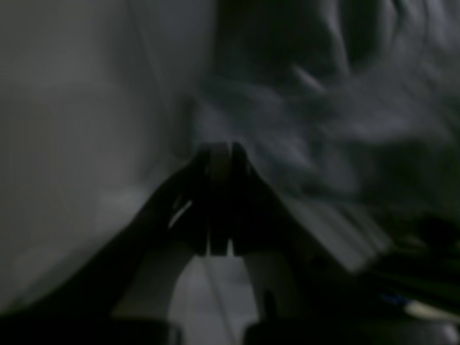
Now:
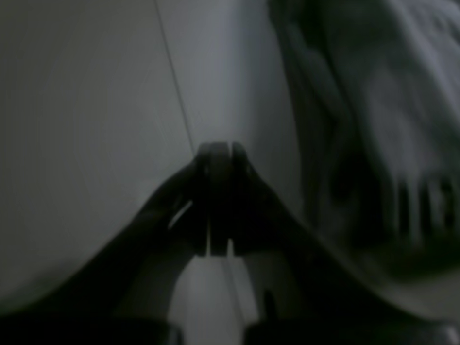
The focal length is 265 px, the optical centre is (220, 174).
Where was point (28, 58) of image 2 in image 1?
out of view
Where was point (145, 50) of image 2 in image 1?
out of view
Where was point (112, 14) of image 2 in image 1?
out of view
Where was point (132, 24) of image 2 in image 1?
out of view
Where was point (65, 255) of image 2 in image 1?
out of view
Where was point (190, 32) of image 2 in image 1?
out of view
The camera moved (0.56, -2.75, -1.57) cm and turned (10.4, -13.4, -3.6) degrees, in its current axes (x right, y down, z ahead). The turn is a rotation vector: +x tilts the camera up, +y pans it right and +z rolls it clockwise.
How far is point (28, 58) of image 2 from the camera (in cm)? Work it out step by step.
In image 1: out of view, so can't triangulate
Estimated depth ≈ 16.2 cm
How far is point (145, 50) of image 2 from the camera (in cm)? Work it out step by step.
In image 1: out of view, so can't triangulate
Estimated depth ≈ 17.5 cm
